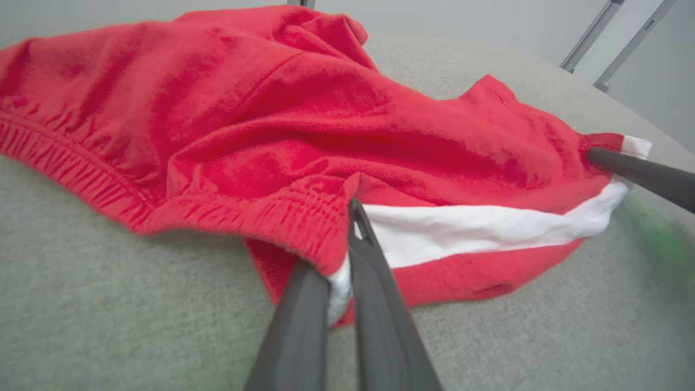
[request] the depth at the point at (208, 376)? Answer in centimetres.
[reply] 8.6 cm
[request] Compute the depth of the point at (209, 360) in camera coordinates. Answer in centimetres.
[reply] 8.7 cm
[request] From the camera, how far is the point at (572, 377)? Answer in centimetres.
[reply] 11.3 cm
[request] What distance separates the point at (533, 377) from the point at (551, 377)? Answer in centimetres.
[reply] 1.0 cm
[request] Which has the larger depth value, the point at (533, 377) or the point at (531, 31)?
[reply] the point at (531, 31)
[request] I'm checking: the point at (551, 377) further than 20 cm from the camera?
[reply] no
